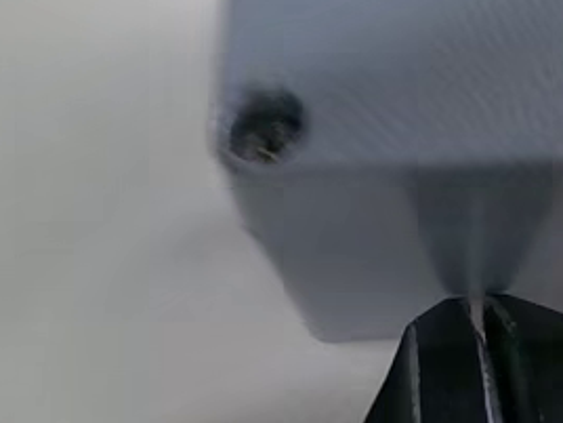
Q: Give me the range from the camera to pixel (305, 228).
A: Approx. 83 millimeters.
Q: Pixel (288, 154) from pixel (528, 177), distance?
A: Approx. 21 millimeters.
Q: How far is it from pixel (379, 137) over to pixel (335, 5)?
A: Approx. 15 millimeters.
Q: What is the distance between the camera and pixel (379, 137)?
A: Approx. 72 millimeters.
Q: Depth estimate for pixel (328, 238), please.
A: Approx. 84 millimeters.
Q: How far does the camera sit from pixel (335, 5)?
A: Approx. 79 millimeters.
